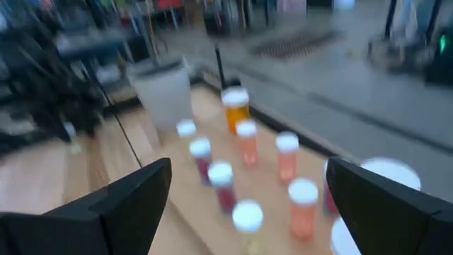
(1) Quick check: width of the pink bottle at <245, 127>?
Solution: It measures about 1.0 inches.
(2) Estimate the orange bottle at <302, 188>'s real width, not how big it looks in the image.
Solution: Looks like 0.9 inches.
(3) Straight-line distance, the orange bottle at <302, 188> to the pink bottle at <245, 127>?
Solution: The distance is about 4.9 inches.
